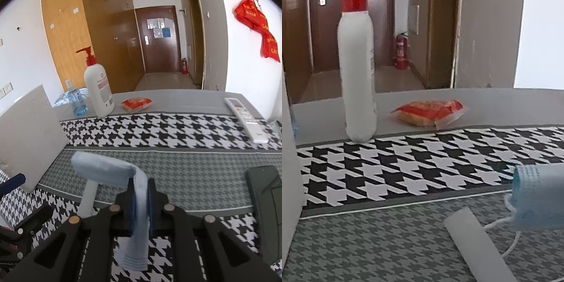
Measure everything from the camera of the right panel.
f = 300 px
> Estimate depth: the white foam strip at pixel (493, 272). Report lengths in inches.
About 6.9 in.
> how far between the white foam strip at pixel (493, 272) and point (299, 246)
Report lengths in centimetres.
About 14.0 cm.
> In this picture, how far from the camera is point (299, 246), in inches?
About 8.0 in.
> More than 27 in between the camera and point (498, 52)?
Yes.
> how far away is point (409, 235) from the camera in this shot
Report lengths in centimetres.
About 21.6 cm.
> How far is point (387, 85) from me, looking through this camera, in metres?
About 3.066 m.
